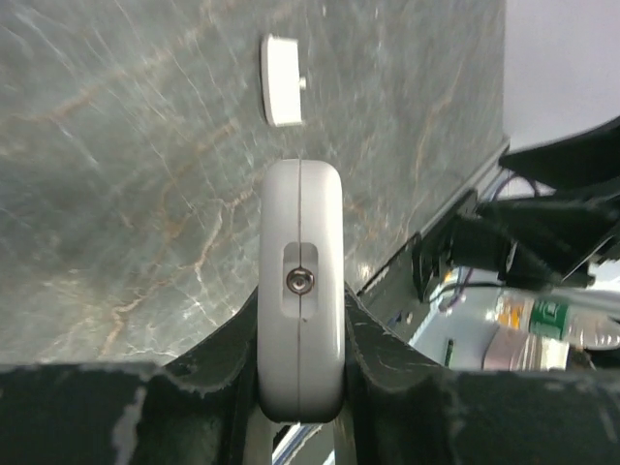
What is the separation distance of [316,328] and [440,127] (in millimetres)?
436

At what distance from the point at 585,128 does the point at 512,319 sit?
35.8 centimetres

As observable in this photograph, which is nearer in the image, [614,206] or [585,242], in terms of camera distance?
[614,206]

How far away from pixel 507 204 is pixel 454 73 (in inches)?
9.39

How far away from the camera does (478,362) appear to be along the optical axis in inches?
29.94

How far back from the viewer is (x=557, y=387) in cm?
3.3

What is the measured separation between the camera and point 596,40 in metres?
0.592

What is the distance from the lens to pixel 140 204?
194 millimetres

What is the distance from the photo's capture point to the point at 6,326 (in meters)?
0.157

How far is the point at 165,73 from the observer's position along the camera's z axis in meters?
0.194

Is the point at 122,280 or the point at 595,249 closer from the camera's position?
the point at 122,280

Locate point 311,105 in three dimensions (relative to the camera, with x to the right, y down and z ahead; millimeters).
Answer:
(1, -86, 282)

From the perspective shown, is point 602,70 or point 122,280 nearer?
point 122,280

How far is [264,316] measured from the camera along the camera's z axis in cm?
8.0

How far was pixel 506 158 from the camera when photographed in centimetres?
36.4

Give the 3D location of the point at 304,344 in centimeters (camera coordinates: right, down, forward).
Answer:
(-0.1, 2.1, 7.8)

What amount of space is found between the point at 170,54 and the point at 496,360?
77.8 cm

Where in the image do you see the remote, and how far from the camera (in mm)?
(300, 218), 85 mm
